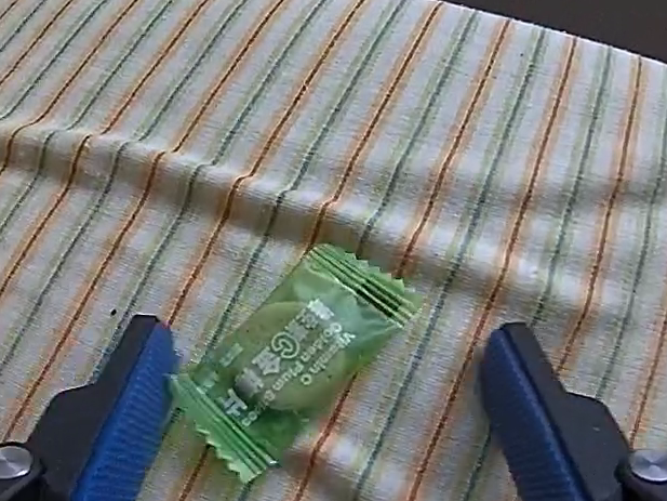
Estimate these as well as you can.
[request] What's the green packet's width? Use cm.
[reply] 2.2
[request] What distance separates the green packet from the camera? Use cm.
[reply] 12.6
